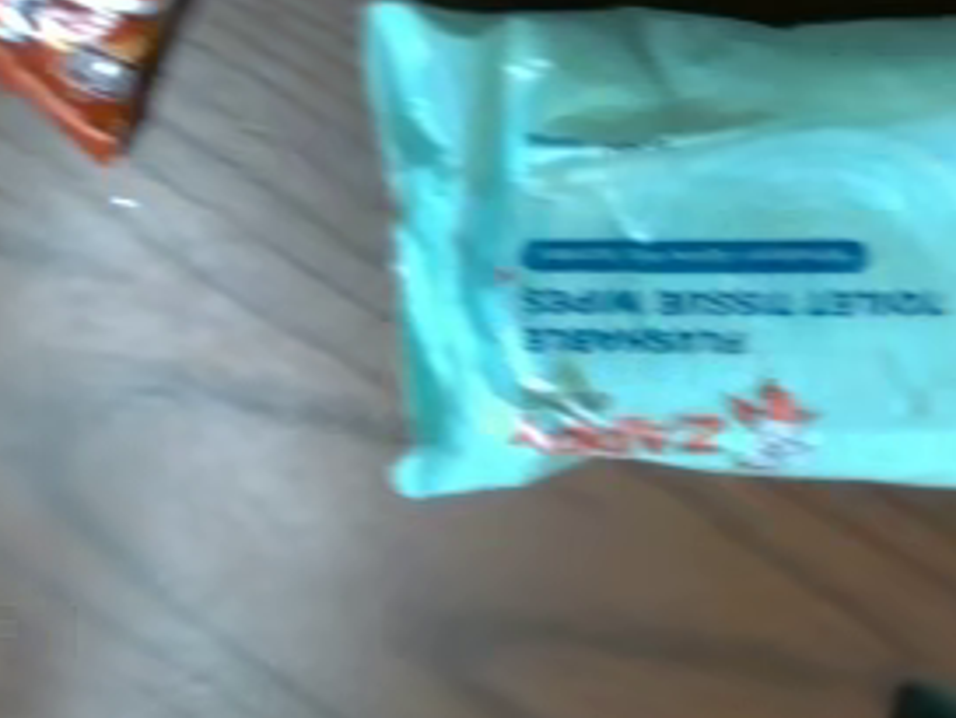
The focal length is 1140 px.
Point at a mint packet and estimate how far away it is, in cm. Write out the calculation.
Location: (821, 250)
Edge pixels: (856, 24), (877, 479)
Span in pixels = sqrt((877 - 856)^2 + (479 - 24)^2) = 455 px
Actual span: about 6.8 cm
Distance from the camera = focal length * actual span / span in pixels = 1140 * 6.8 / 455 = 17.0 cm
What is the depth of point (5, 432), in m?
0.23
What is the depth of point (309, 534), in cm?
23.3
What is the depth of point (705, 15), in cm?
16.7
